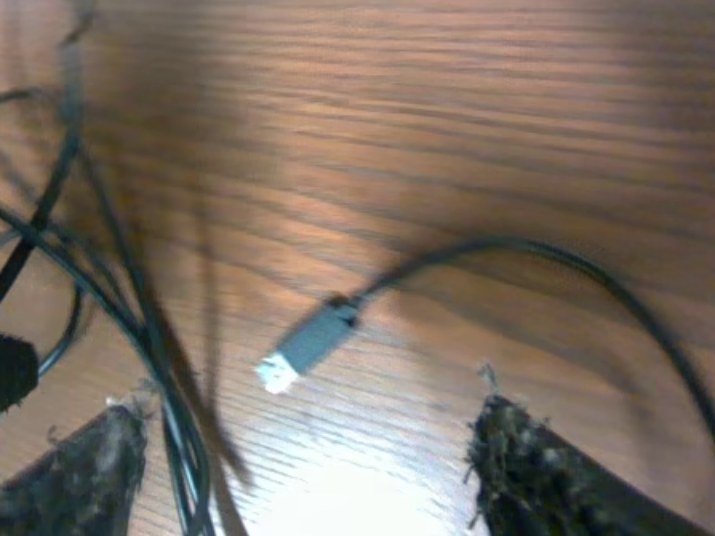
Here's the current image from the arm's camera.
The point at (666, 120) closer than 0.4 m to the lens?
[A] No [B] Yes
B
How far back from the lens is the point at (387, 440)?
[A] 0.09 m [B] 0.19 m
B
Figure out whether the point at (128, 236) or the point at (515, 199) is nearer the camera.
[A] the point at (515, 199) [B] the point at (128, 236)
A
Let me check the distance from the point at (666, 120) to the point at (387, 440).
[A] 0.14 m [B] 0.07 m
A
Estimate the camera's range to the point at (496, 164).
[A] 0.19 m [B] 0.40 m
A
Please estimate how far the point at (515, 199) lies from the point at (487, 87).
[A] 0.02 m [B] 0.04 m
B
